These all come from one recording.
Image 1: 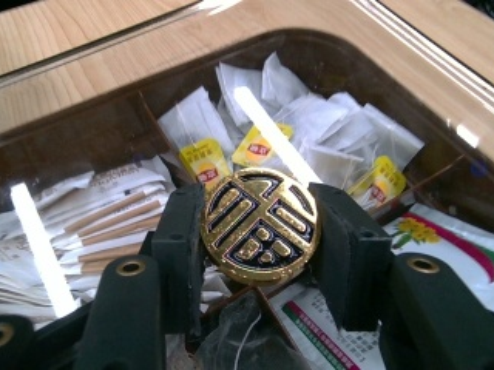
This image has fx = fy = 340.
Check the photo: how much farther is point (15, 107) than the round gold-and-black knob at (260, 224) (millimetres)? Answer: 162
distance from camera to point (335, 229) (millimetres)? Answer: 83
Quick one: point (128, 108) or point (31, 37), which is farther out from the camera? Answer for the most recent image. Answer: point (31, 37)
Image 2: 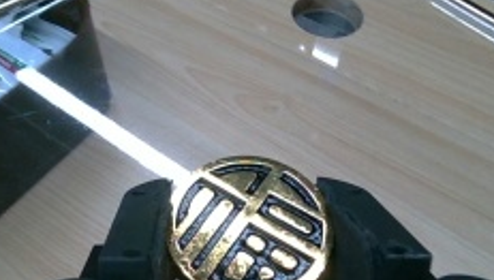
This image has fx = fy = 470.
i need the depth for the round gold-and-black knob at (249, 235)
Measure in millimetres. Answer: 87
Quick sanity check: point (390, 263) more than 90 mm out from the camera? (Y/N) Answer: N
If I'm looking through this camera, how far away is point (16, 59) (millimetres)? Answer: 230
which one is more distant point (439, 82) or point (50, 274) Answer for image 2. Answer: point (439, 82)
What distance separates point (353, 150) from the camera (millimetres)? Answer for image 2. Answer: 273
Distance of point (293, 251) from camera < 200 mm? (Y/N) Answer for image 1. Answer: Y
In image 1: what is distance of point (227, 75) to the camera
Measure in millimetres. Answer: 206
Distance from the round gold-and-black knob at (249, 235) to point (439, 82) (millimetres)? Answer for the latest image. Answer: 259
